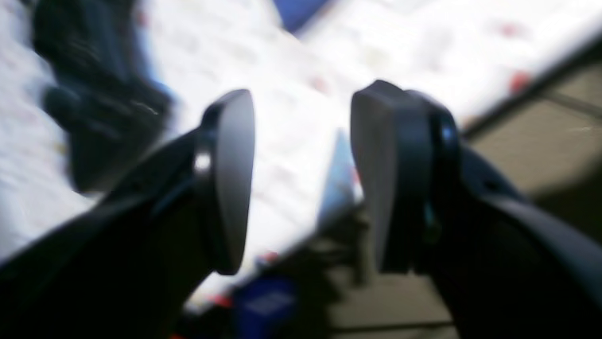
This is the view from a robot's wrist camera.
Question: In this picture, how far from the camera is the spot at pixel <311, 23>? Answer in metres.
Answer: The spot at pixel <311, 23> sits about 0.22 m away.

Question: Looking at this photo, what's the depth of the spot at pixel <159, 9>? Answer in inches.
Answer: Close to 11 in.

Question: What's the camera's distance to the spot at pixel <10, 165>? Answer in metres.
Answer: 0.41 m from the camera.

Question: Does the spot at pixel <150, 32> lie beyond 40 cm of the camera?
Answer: no

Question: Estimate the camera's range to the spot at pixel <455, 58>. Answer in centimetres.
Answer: Approximately 18 cm.

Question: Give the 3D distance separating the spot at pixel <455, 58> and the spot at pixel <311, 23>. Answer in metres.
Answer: Somewhere around 0.08 m.

